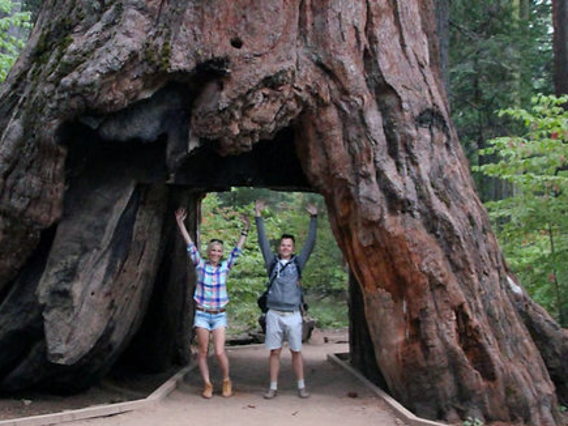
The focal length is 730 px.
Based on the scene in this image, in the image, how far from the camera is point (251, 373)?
11794 mm

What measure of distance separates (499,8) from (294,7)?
13.8 metres

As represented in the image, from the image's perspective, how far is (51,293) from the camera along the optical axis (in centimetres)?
855

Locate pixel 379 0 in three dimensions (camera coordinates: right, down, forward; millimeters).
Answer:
(1215, -2727, 9634)

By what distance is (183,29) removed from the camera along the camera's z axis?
28.1 feet

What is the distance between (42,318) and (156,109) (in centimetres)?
294

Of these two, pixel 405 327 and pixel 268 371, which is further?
pixel 268 371

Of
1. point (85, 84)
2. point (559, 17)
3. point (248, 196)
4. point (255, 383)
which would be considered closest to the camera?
point (85, 84)

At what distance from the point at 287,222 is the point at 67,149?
1424cm

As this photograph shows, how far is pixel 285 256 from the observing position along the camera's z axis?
945 cm

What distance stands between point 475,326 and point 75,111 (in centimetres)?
519

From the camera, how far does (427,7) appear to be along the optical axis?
10640 mm

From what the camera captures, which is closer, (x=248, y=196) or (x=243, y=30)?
(x=243, y=30)

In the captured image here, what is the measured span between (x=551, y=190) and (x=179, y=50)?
636cm

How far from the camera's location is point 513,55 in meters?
19.6

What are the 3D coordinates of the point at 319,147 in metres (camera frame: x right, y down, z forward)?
(0.42, -0.81, 9.06)

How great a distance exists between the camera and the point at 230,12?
28.9 ft

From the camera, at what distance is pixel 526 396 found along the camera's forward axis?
8449 mm

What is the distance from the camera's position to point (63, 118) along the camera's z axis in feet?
27.1

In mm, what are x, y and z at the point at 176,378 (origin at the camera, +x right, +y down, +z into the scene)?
(-1490, 2298, 10082)

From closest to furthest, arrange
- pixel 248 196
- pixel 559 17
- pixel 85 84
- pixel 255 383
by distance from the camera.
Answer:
pixel 85 84 → pixel 255 383 → pixel 559 17 → pixel 248 196

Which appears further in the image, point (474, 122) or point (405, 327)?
point (474, 122)

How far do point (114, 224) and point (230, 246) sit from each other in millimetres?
9428
